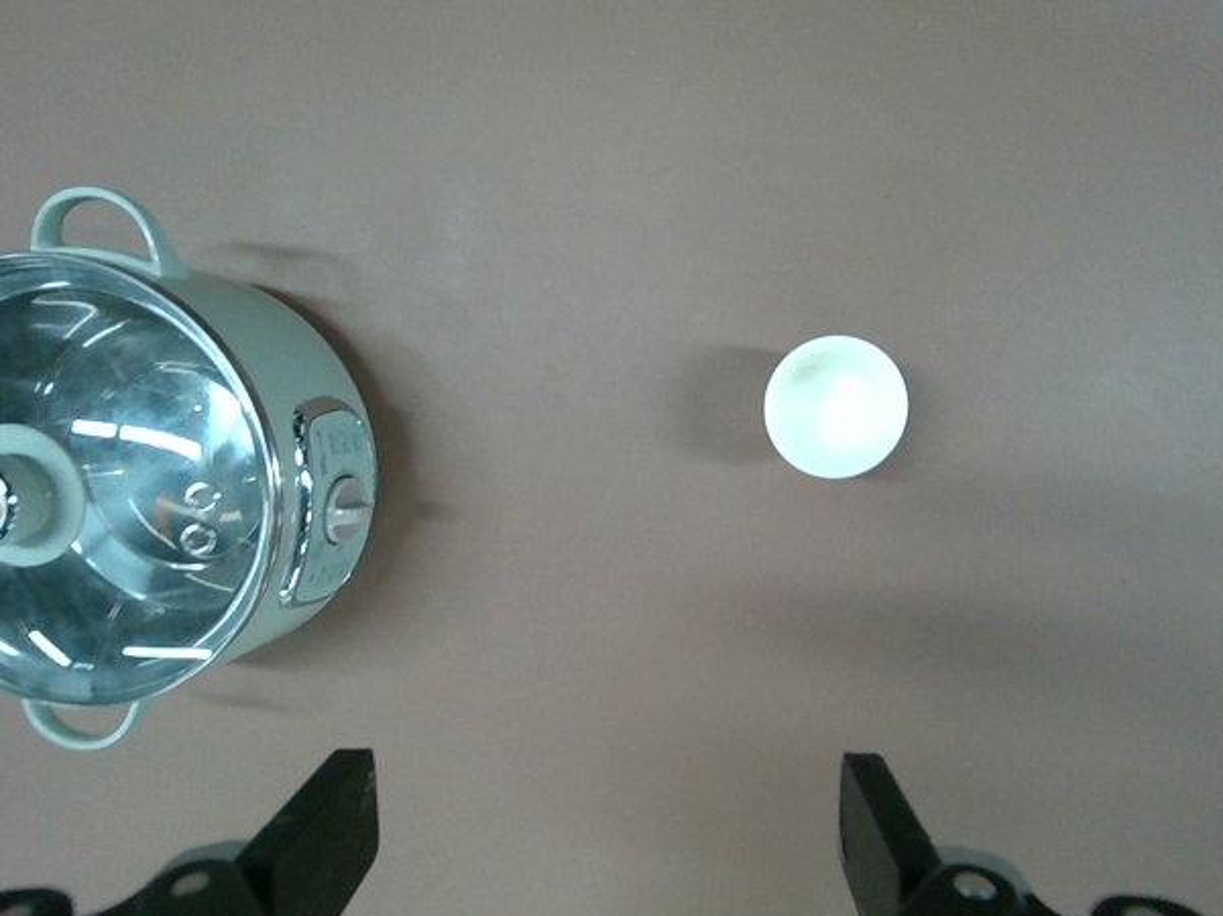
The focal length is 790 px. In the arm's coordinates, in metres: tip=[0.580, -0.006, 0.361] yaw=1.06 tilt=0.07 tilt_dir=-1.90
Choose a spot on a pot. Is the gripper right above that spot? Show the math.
Pot: at (188, 448)
Spot straight below the gripper: (681, 534)
Error right in the picture ~ -0.304 m
Error up in the picture ~ 0.064 m
Picture right, in the arm's axes = (cos(yaw), sin(yaw)) = (cos(1.06), sin(1.06)) = (0.489, 0.872)
Picture up, in the arm's axes = (-sin(yaw), cos(yaw)) = (-0.872, 0.489)
Move = error right * picture right + error up * picture up = -0.304 * (0.489, 0.872) + 0.064 * (-0.872, 0.489) = (-0.204, -0.234) m
Target = tip + move = (0.580, -0.006) + (-0.204, -0.234) = (0.376, -0.240) m
Length of the move = sqrt((-0.204)**2 + (-0.234)**2) = 0.310 m
Lined up (within 0.02 m)? 0.310 >= 0.02, so no
